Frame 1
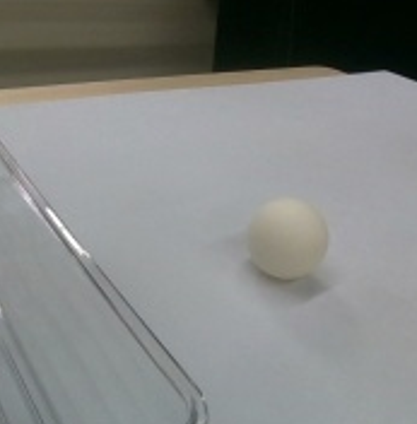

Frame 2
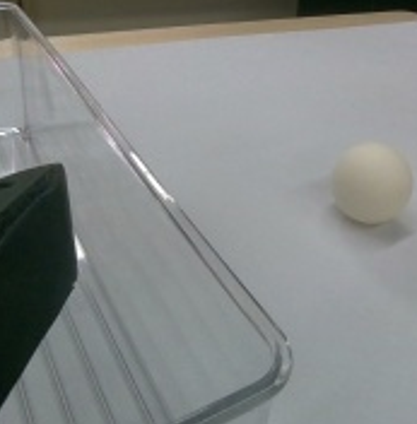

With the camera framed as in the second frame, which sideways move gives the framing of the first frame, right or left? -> right
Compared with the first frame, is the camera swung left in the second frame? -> yes
